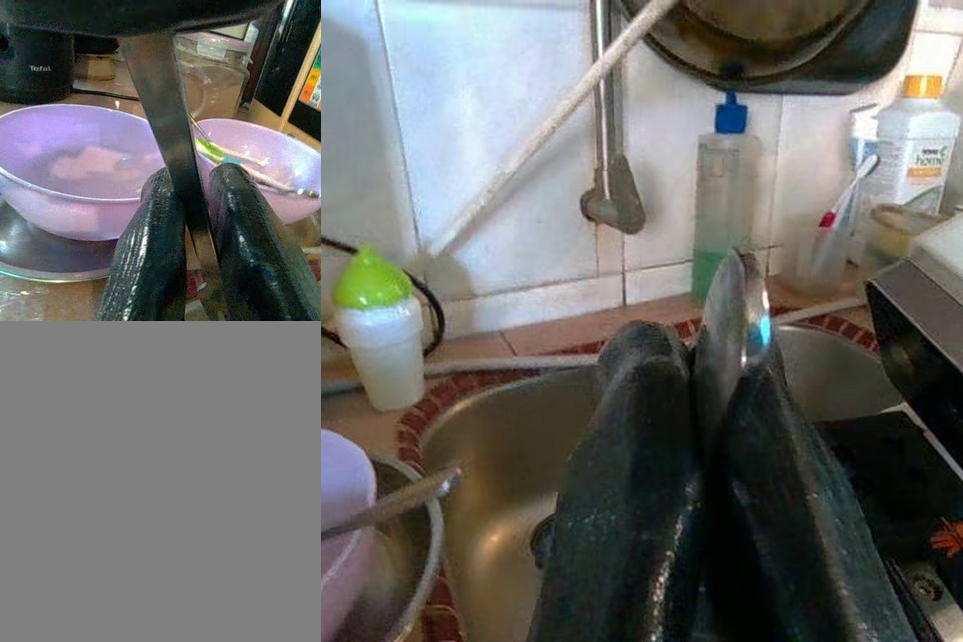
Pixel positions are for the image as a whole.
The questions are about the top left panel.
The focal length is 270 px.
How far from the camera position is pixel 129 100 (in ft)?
1.631

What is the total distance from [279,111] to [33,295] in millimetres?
344

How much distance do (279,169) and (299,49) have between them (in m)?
0.171

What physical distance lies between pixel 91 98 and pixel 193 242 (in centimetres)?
42.4

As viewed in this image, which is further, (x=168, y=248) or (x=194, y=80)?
(x=194, y=80)

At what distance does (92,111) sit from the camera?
9.77 inches

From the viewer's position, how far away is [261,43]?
1.318 feet

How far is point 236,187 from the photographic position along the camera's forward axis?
2.85 inches

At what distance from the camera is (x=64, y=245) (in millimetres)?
182

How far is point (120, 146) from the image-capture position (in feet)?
0.801

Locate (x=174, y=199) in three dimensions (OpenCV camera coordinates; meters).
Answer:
(0.004, 0.011, 0.074)

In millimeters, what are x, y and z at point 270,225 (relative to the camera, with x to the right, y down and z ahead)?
(25, 15, 61)

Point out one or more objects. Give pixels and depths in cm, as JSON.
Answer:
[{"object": "flat metal utensil", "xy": [164, 101], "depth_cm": 6.2}, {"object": "steel plate", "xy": [3, 234], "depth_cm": 18.0}]

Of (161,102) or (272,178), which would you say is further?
(272,178)

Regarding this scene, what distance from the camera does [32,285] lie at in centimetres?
16.4

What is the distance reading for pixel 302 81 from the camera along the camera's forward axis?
1.060ft

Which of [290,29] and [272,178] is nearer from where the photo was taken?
[272,178]
